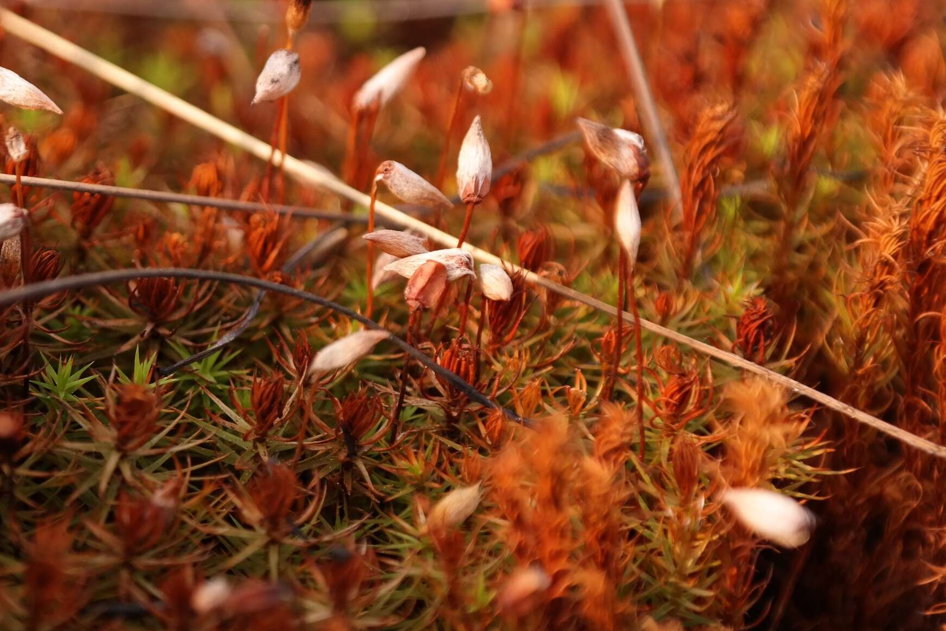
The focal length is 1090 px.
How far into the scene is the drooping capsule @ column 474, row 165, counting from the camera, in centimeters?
9.7
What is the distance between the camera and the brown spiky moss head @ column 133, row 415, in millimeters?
86
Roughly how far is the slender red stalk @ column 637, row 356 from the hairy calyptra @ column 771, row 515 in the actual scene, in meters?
0.019
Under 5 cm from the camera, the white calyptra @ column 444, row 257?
no
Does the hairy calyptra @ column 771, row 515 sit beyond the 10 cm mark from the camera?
no
